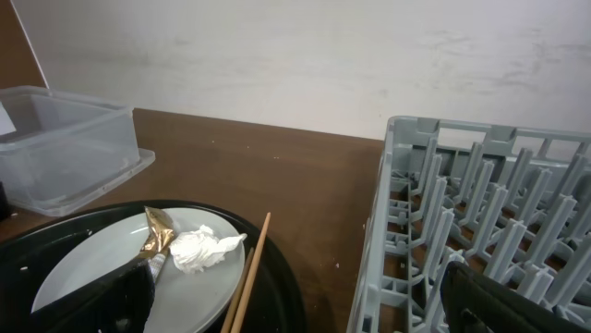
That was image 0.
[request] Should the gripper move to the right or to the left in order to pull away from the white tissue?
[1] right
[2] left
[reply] [1]
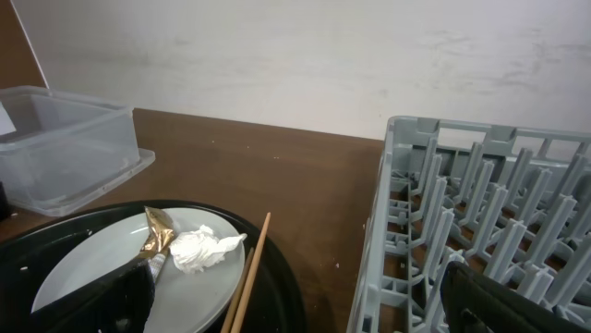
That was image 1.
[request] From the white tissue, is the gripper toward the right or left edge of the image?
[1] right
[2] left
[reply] [1]
